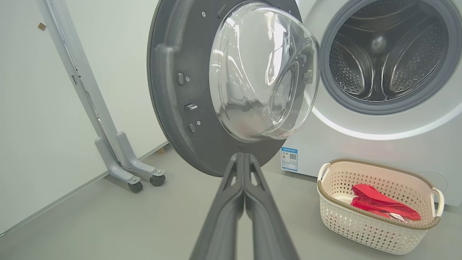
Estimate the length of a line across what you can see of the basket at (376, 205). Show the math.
True size ≈ 25.3 cm
Endpoints: (365, 244), (388, 166)
Apparent size = √((388 - 365)² + (244 - 166)²) = 81 px
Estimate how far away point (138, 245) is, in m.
0.534
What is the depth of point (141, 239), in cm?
54.9
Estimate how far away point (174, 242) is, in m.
0.544
